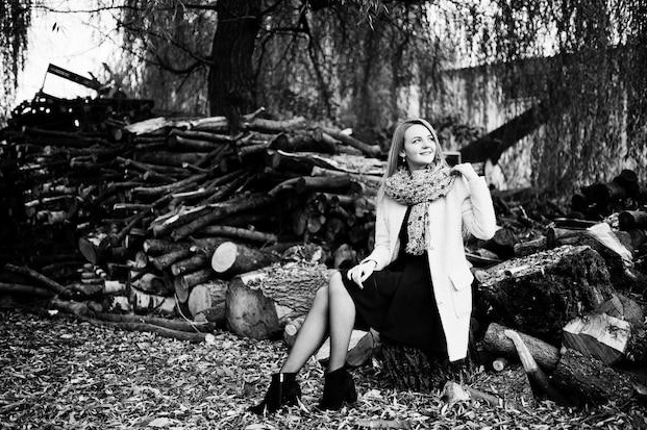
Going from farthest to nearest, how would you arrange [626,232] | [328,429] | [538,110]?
[538,110] > [626,232] > [328,429]

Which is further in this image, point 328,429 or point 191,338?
point 191,338

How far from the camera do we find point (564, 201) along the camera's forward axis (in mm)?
7084

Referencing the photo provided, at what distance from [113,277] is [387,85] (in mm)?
5428

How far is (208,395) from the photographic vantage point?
12.1 feet

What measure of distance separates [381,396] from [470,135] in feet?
25.3

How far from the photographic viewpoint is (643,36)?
18.4 ft

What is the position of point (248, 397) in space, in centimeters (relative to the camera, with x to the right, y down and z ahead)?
(-41, 99, 362)

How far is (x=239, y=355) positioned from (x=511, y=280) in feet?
6.20

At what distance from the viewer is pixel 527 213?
6.50 metres

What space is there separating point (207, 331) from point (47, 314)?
173 cm

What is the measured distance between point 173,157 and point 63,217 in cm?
133

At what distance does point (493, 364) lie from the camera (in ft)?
11.8

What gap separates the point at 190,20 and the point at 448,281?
631 centimetres

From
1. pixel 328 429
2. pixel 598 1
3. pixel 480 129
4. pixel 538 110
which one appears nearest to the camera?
pixel 328 429

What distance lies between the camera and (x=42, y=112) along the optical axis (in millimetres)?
8005

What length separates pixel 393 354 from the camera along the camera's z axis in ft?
11.7

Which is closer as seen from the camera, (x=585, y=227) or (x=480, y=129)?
(x=585, y=227)

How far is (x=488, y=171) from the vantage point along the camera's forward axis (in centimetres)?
931

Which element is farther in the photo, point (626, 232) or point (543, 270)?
point (626, 232)

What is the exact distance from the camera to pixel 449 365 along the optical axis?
3504mm

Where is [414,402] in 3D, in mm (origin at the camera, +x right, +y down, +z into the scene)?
(465, 961, 3424)

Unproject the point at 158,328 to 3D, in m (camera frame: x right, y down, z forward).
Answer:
(-1.26, 0.87, 5.11)
